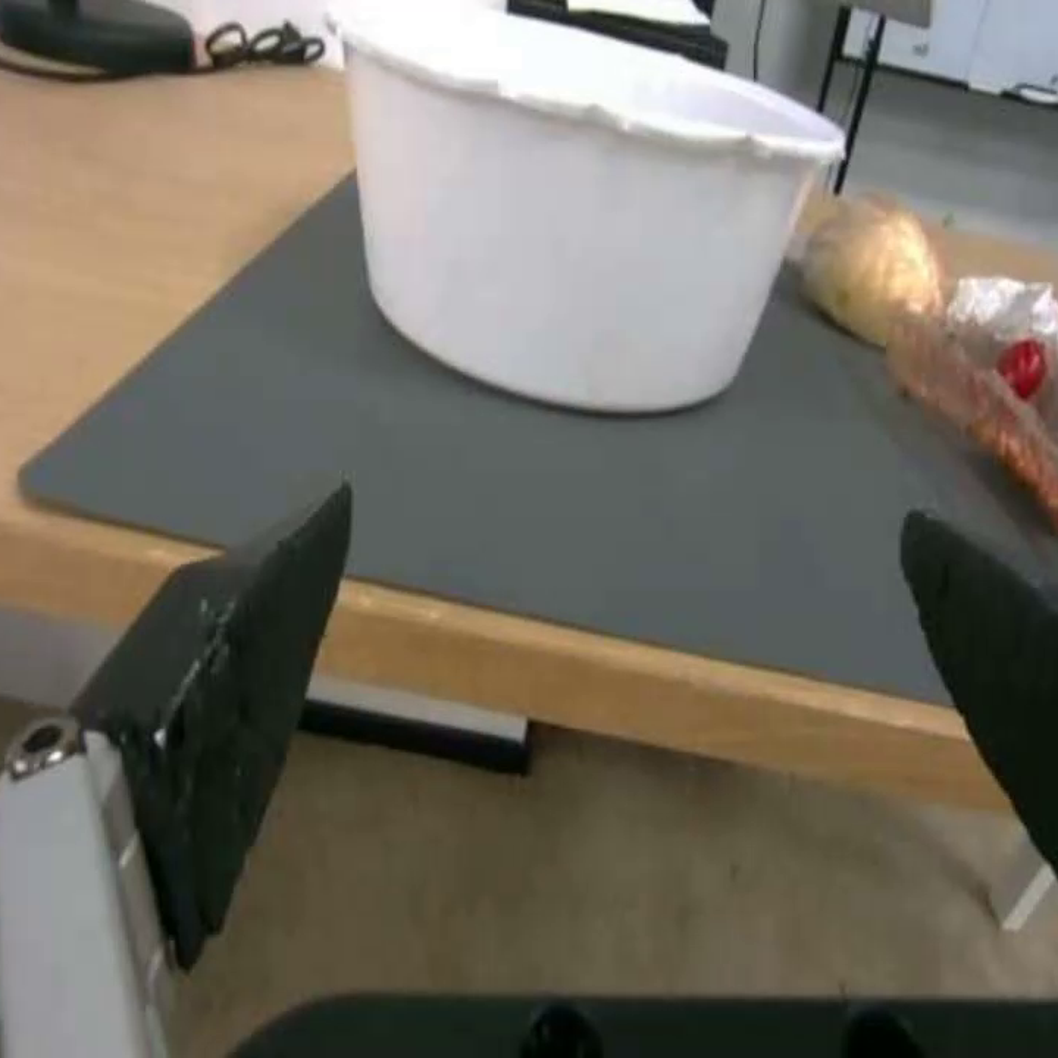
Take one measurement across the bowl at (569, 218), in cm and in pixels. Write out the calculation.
True span ≈ 18.4 cm
Opposite edges: (356, 161), (778, 274)
Span in the image = sqrt((778 - 356)^2 + (274 - 161)^2) = 437 px
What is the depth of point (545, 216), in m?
0.260
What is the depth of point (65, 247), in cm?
33.6
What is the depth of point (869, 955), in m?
1.100
